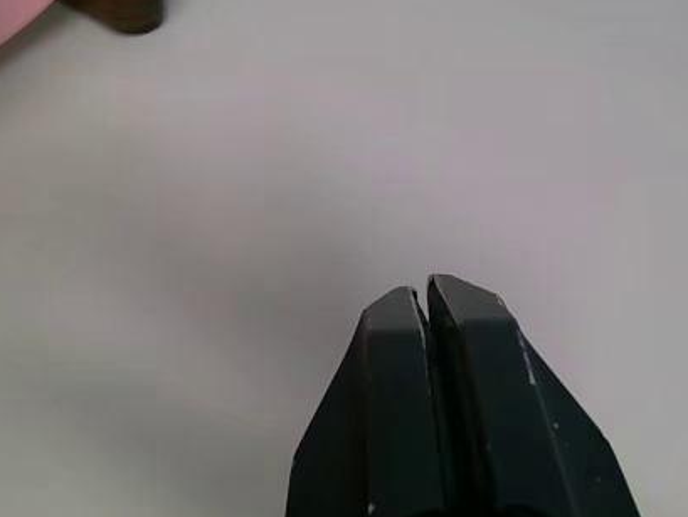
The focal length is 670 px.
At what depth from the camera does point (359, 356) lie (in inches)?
2.93

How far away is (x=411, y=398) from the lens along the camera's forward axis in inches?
2.63

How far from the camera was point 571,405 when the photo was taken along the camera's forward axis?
6.8 cm

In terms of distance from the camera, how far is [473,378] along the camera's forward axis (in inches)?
2.66

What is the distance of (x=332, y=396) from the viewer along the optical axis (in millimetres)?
71

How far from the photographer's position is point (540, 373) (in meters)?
0.07

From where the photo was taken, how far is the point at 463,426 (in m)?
0.07

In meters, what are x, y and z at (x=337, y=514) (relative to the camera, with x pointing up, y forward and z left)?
(-0.023, 0.059, 0.001)

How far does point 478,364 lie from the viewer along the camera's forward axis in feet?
0.23

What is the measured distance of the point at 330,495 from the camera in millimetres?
61
